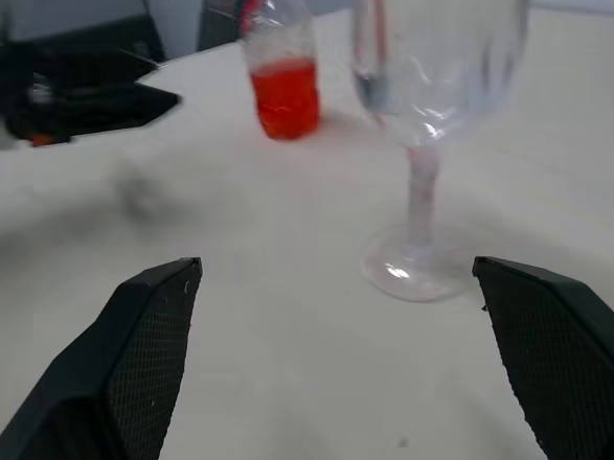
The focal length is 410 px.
The distance between the camera and the surface at [292, 1] comes out to 37 cm.
In this image, the depth of the surface at [5, 274] is roughly 31 cm.
The surface at [292, 1] and the surface at [355, 260] are 25 cm apart.
From where the picture was taken, the surface at [355, 260] is about 28 cm away.
From the viewpoint of this photo, the surface at [141, 317] is 7 cm away.
The surface at [568, 340] lies at roughly 7 cm from the camera.
